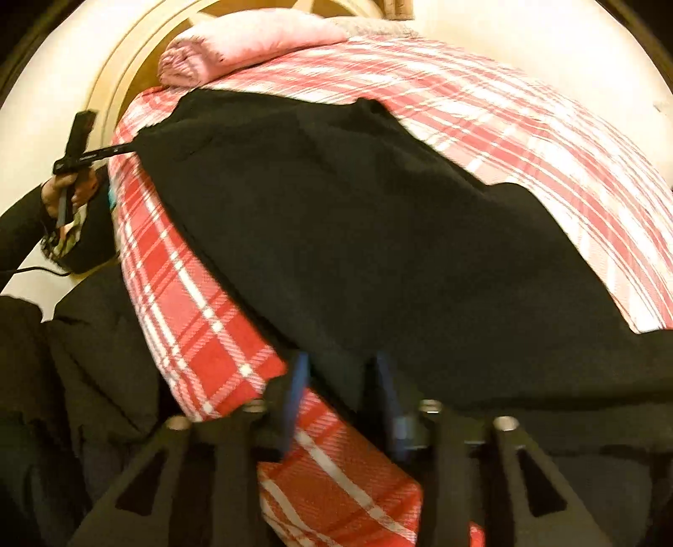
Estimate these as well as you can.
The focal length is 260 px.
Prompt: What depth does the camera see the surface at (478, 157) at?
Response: 20.7 centimeters.

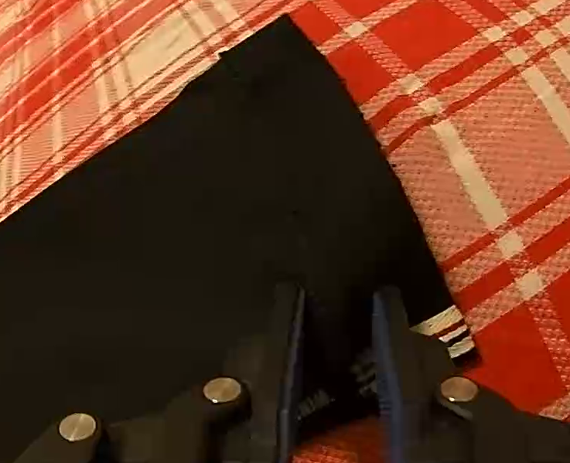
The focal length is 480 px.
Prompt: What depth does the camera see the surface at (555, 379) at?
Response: 11.4 centimeters.

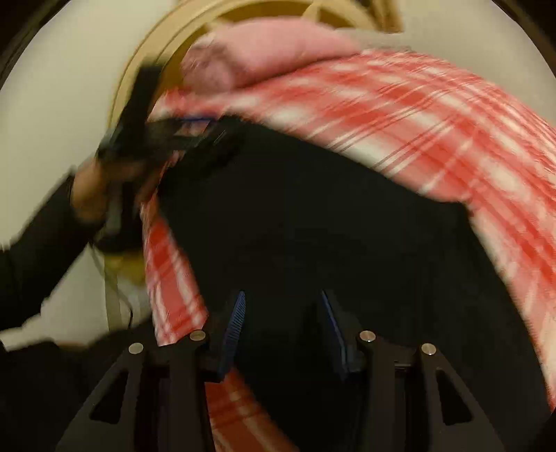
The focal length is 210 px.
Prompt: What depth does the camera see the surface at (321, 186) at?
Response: 18.7 centimeters.

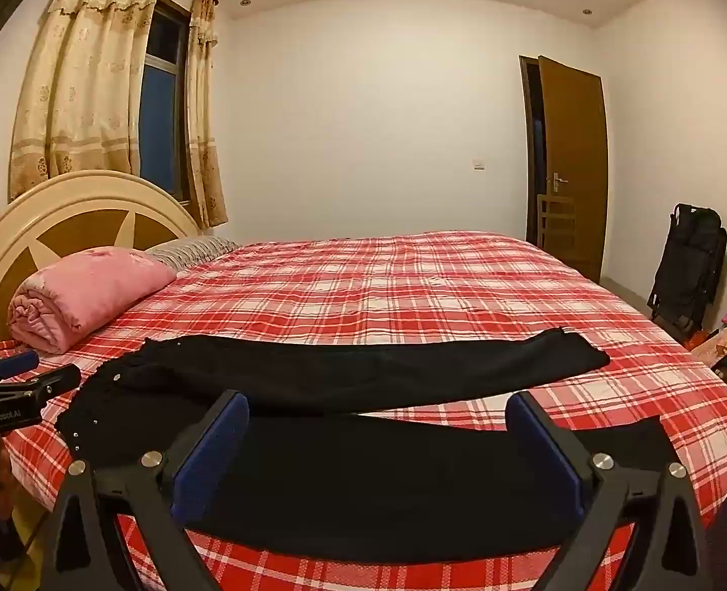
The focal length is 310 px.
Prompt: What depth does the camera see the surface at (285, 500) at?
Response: 25.1 centimeters.

